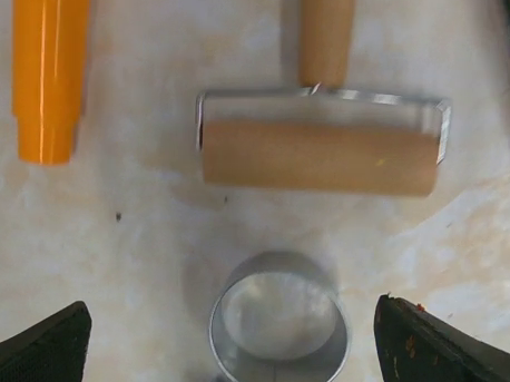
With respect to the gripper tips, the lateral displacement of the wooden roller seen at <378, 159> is 2.4in right.
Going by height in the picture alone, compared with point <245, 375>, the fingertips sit higher.
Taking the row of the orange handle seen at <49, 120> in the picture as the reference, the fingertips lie below it.
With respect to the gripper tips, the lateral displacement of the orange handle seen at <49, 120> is 3.6in left.
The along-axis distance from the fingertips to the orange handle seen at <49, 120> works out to 4.4in.
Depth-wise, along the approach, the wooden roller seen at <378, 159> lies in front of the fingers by 3.4in.
